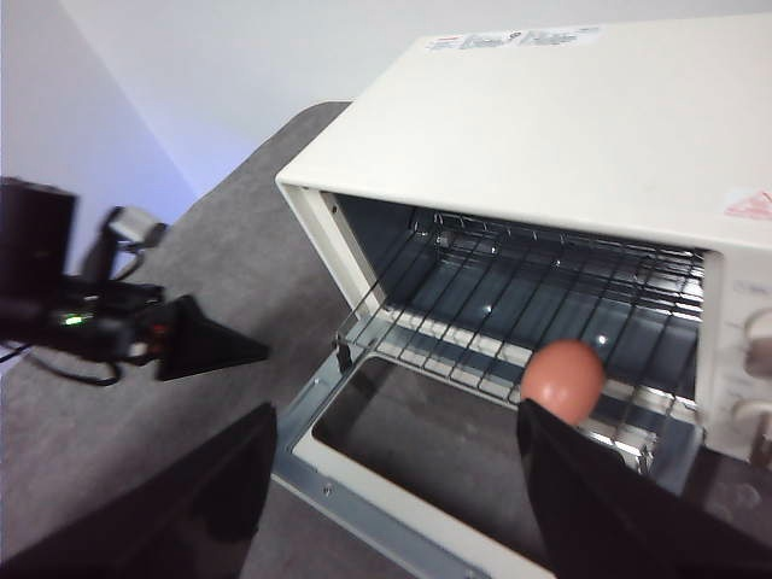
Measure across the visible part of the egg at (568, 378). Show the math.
Actual size ≈ 4.5 cm
Edge pixels: (531, 359), (598, 394)
Size in the image = √((598 − 531)² + (394 − 359)²) = 76 px
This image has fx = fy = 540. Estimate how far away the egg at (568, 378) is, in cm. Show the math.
Distance = focal length × actual size / size in the image = 540 × 4.5 / 76 = 32.0 cm
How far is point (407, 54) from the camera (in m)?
0.491
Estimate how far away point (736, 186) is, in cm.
24.9
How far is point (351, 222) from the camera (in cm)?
44.0
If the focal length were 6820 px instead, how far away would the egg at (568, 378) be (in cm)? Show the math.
Distance = focal length × actual size / size in the image = 6820 × 4.5 / 76 = 403.8 cm
